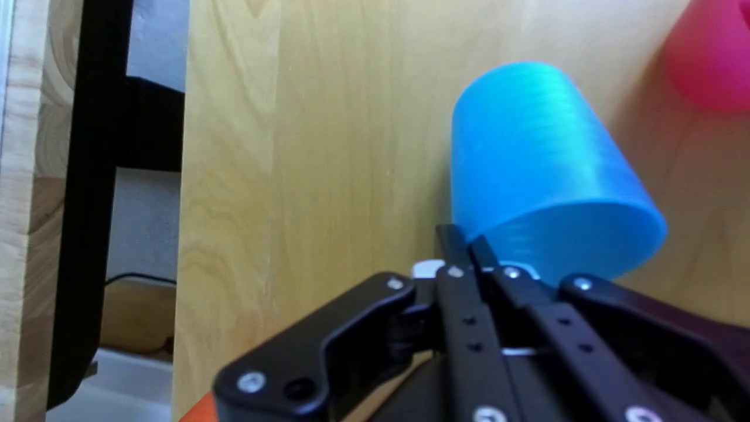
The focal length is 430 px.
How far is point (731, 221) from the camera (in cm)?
20.5
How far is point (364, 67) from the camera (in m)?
0.25
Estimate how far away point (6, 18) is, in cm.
34.8
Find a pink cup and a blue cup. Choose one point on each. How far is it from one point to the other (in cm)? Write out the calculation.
Pink cup: pixel (712, 64), depth ≈ 17.3 cm
Blue cup: pixel (528, 135), depth ≈ 15.3 cm
Offset across the image ≈ 8.7 cm
Depth offset = 17.3 - 15.3 = 2.0 cm
Straight-line distance = √(offset across the image² + depth offset²) = √(8.7² + 2.0²) = 8.9 cm
